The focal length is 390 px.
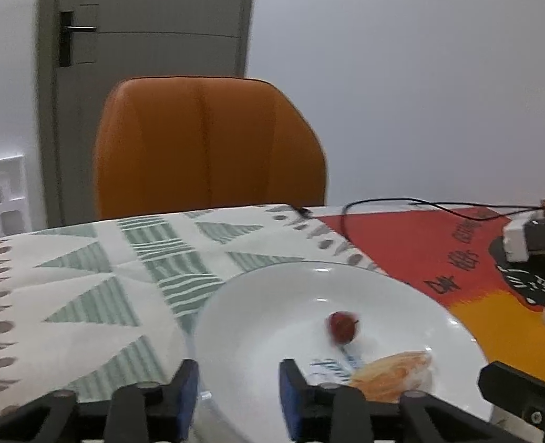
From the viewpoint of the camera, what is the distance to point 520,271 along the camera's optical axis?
0.491 meters

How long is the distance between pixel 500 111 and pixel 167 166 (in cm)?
70.3

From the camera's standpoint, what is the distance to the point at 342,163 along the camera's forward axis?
1.235 m

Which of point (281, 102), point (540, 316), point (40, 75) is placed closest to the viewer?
point (540, 316)

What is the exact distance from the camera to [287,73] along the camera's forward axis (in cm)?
141.8

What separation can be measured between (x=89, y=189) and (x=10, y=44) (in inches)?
28.39

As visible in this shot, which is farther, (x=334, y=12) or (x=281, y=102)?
(x=334, y=12)

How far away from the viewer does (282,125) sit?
2.631ft

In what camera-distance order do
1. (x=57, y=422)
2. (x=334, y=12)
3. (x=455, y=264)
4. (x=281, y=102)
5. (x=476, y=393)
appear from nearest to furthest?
(x=57, y=422)
(x=476, y=393)
(x=455, y=264)
(x=281, y=102)
(x=334, y=12)

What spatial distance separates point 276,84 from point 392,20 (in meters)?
0.633

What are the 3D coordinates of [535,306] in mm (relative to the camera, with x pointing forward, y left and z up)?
(406, -336, -94)

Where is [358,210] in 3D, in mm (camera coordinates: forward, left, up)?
(597, -133, 19)

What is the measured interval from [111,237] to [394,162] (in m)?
0.842

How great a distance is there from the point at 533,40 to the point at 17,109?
5.429ft

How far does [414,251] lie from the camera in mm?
490

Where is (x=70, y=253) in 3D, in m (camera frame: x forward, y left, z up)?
(0.362, 0.206, -0.028)

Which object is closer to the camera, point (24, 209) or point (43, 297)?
point (43, 297)

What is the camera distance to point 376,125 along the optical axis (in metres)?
1.085

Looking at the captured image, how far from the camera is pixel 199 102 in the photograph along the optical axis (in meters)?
0.743

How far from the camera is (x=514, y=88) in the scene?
0.686 metres

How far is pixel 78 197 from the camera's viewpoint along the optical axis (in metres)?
1.515

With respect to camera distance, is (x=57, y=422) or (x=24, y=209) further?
(x=24, y=209)

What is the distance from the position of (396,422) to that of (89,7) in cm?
164.0
